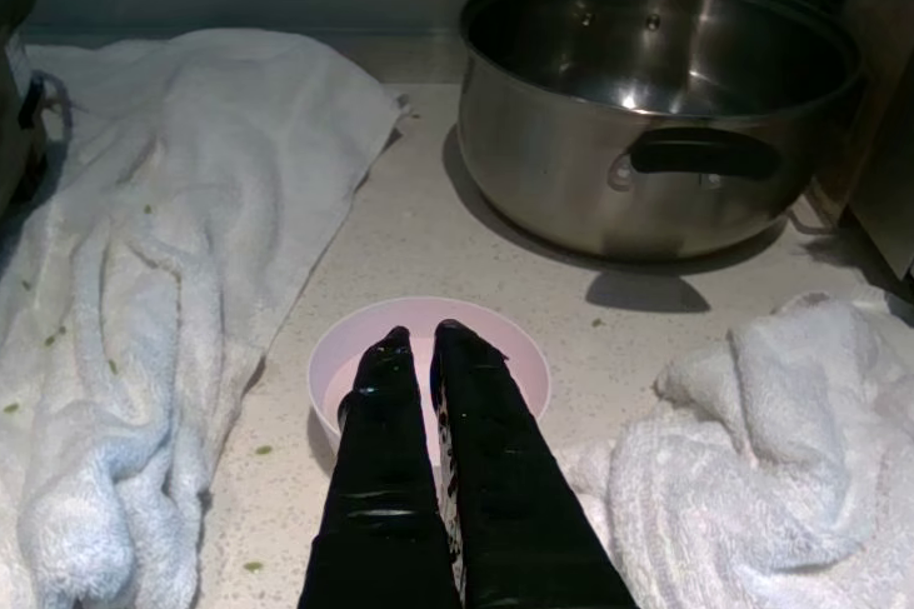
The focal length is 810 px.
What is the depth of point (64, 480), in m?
0.33
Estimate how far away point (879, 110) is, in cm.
51.0
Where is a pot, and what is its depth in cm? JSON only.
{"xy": [665, 81], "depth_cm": 61.2}
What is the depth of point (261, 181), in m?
0.56
